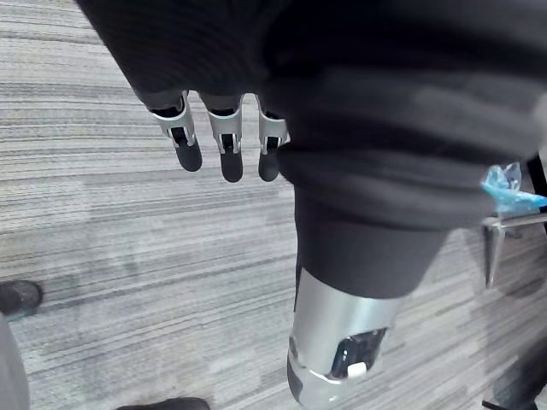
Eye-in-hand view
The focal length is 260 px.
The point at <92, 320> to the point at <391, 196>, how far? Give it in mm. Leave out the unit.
582
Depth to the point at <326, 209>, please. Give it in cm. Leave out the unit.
7.2
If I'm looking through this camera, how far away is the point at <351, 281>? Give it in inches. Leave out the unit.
3.2
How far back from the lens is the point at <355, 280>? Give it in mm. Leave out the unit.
80
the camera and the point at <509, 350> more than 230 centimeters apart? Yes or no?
no
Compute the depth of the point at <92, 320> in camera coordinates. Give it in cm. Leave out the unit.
46.8
